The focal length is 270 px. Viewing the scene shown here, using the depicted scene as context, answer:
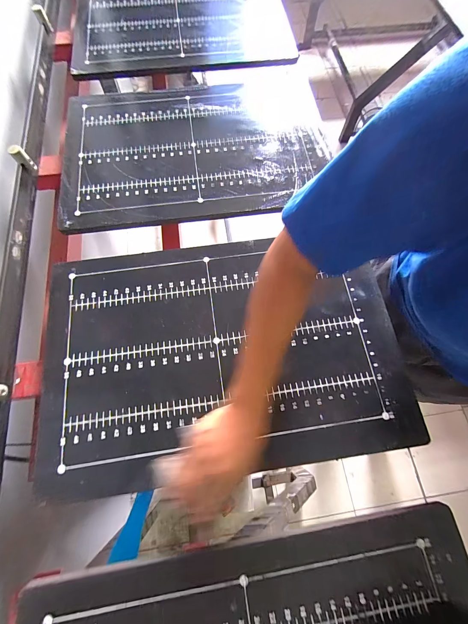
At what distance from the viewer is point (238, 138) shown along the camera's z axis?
0.637 m

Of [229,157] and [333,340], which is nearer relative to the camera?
[333,340]

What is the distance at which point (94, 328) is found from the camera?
0.469 m

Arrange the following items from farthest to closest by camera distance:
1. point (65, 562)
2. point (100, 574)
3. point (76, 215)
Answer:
point (65, 562) > point (76, 215) > point (100, 574)

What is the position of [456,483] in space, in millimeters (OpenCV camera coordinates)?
(1051, 812, 1285)

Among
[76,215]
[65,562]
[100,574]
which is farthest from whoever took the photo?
[65,562]

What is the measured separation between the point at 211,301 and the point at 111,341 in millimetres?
187

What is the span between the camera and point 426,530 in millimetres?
391

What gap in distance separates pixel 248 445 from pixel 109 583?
0.829 ft

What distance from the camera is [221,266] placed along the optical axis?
51.8cm

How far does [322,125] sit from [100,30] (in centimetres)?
193.4

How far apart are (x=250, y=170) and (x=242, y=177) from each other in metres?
0.026

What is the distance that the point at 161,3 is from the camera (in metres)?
0.835

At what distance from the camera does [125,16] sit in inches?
31.93

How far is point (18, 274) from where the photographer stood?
1.681 feet

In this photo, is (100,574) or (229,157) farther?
(229,157)

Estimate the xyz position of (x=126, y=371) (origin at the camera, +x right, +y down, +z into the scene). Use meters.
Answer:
(-0.178, 0.098, 0.449)

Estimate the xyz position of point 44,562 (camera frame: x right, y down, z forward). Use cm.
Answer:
(-55.7, 73.6, 79.8)

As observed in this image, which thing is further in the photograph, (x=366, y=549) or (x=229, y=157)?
(x=229, y=157)

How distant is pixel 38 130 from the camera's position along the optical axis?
2.207 feet

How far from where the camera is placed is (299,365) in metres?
0.456

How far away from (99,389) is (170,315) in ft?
0.539

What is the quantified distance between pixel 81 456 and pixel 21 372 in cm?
18.0
